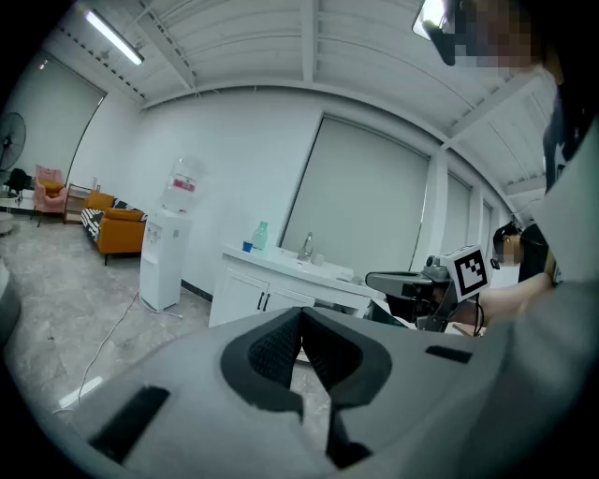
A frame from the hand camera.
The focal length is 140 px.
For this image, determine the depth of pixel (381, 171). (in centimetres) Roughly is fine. 147 cm or so.
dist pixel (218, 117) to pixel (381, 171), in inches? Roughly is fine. Roughly 87 in.
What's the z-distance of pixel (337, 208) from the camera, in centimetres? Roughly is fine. Its depth is about 146 cm.
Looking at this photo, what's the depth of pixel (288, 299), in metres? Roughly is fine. Roughly 0.83 m from the viewpoint.
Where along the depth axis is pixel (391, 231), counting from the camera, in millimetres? Looks like 1452 mm.
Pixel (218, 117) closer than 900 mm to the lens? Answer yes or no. no
